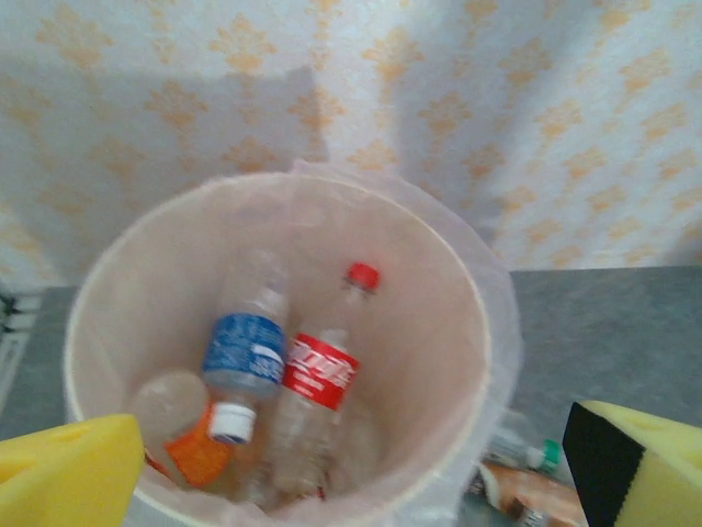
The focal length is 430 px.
(1) For the fingers to point straight at the orange label at pixel (x=201, y=458), how much horizontal and vertical travel is needed? Roughly is fine. Answer in a sentence.
Solution: Relative to where the gripper currently aims, the orange label at pixel (x=201, y=458) lies 4 in left and 8 in down.
(2) Is the gripper currently to the right of the white cap at pixel (x=233, y=419), so that it must move left?
Solution: Yes.
(3) How far must you still advance to be level with the orange label at pixel (x=201, y=458)? Roughly is fine. Answer in a sentence.
Solution: In the gripper's forward direction, the gap from the tips to the orange label at pixel (x=201, y=458) measures 6 in.
(4) Tell me the along-axis distance from the gripper's tips to the white cap at pixel (x=233, y=419). Roughly is fine. Answer in a sentence.
Solution: The approach-axis offset between the TCP and the white cap at pixel (x=233, y=419) is 6 in.
